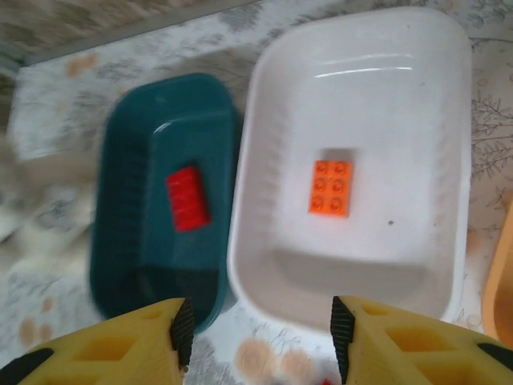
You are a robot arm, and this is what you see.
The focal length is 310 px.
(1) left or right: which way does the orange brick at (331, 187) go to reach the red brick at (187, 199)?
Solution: left
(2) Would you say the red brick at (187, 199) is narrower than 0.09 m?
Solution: yes
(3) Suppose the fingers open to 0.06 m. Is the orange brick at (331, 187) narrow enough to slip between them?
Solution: yes
